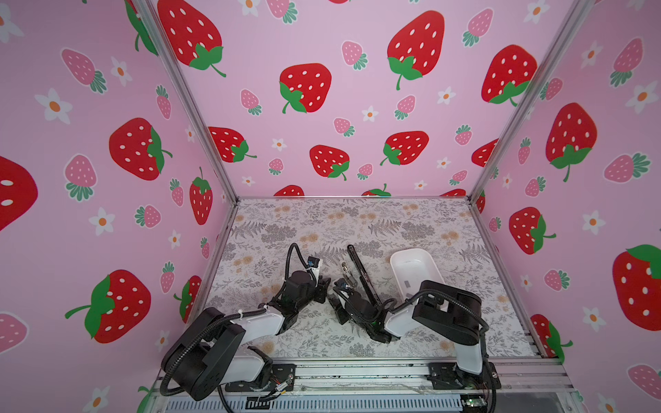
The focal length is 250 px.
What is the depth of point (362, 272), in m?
0.961
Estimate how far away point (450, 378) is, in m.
0.745
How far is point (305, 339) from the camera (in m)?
0.829
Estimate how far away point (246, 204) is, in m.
1.213
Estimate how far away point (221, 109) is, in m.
0.936
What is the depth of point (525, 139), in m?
0.925
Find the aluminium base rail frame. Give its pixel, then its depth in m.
(399, 382), 0.747 m
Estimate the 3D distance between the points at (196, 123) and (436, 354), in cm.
115.8
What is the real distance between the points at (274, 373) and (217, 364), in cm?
39.5
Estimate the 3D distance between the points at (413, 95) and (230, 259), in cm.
94.4
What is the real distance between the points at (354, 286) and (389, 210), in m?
0.424
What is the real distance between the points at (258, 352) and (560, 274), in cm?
91.9
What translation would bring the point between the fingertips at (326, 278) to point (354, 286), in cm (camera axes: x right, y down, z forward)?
10.5, 3.9, 4.2
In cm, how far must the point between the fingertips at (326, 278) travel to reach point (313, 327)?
16.8
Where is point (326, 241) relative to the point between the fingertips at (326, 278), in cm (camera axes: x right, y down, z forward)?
-0.7, -11.9, 17.4
